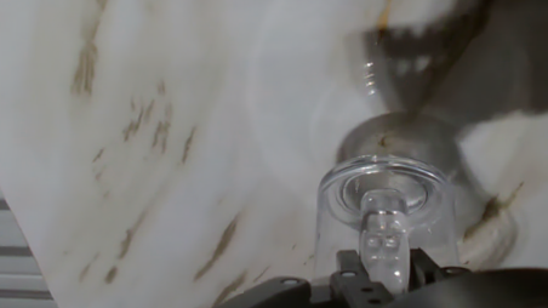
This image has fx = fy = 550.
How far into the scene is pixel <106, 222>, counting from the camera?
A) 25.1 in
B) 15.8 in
B)
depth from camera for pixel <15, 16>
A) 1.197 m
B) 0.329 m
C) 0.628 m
B)
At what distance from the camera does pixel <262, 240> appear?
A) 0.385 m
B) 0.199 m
A)
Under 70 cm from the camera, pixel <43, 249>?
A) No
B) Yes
B)
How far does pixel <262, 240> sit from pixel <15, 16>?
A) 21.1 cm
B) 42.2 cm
A)
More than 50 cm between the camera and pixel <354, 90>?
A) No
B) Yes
A)
